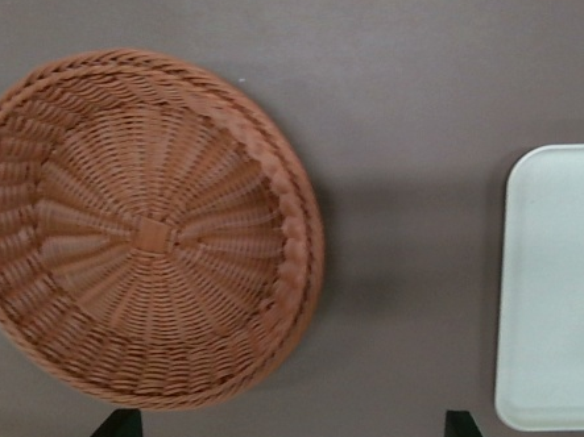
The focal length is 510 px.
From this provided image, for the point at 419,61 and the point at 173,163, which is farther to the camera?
the point at 173,163

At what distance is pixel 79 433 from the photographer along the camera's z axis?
526 mm

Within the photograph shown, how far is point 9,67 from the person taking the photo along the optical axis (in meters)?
0.45

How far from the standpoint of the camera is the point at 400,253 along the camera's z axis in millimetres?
440

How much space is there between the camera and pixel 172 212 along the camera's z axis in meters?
0.44

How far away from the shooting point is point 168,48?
0.43 meters

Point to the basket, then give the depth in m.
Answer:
(143, 227), 0.450 m

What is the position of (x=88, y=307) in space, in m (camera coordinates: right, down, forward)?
(-0.183, 0.081, 0.476)

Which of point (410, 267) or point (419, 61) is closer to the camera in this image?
point (419, 61)

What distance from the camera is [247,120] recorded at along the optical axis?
373mm

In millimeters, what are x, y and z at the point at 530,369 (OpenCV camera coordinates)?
(221, 140, 447)

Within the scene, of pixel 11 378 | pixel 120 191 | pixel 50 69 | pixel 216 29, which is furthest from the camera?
pixel 11 378

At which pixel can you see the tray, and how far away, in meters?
[583,284], 0.424 meters

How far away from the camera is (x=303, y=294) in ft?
1.30

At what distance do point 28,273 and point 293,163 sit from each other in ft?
0.86

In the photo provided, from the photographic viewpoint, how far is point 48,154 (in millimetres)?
445

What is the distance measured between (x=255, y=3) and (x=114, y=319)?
0.30 m

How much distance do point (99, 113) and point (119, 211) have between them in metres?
0.08

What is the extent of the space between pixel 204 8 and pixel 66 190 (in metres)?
0.19
